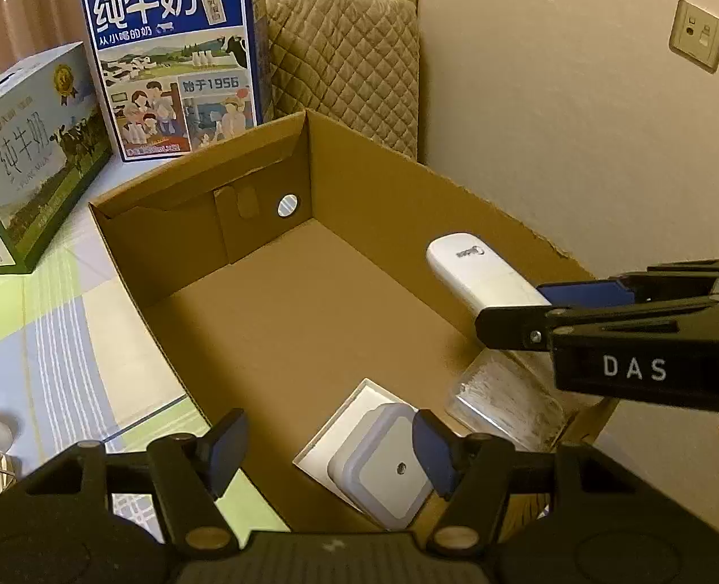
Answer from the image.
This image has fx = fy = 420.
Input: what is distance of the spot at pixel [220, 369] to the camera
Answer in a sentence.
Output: The distance between the lens and the spot at pixel [220, 369] is 33 cm.
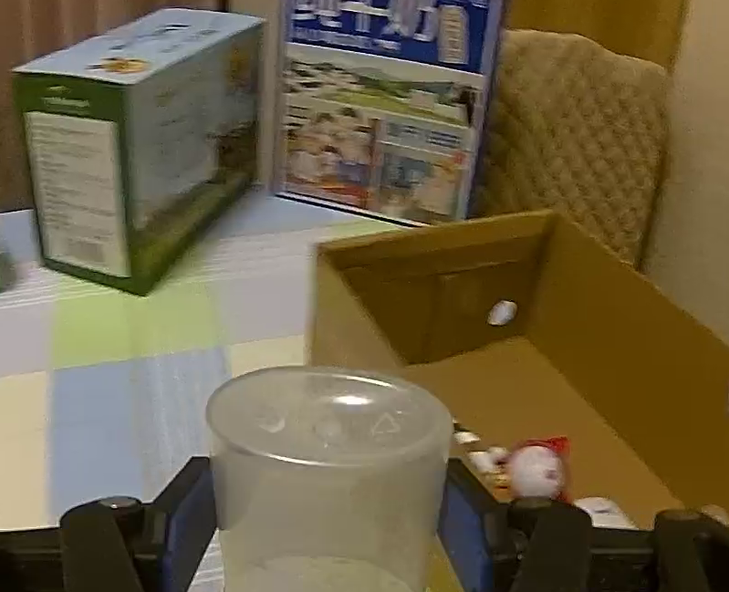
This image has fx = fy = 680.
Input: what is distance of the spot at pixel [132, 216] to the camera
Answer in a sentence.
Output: The distance between the lens and the spot at pixel [132, 216] is 56 cm.
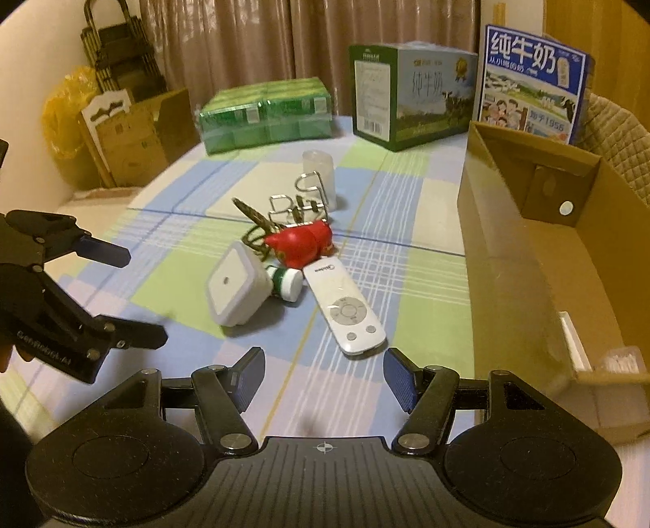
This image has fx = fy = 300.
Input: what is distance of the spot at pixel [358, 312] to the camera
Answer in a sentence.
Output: The distance between the lens and the spot at pixel [358, 312] is 27 cm.
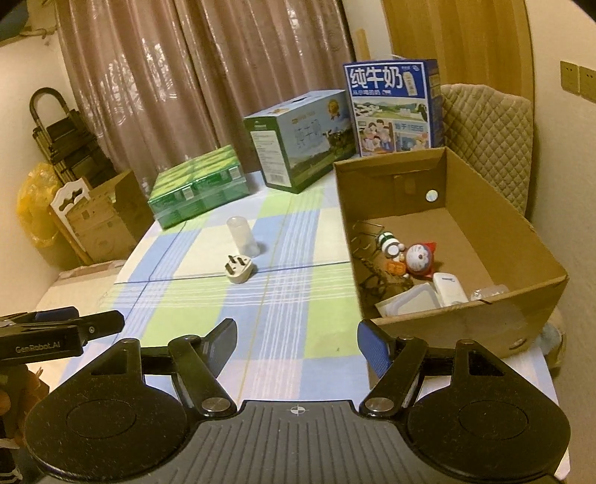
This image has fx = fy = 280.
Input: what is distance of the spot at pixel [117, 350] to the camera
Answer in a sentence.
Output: The distance between the lens and the spot at pixel [117, 350] is 7 cm.
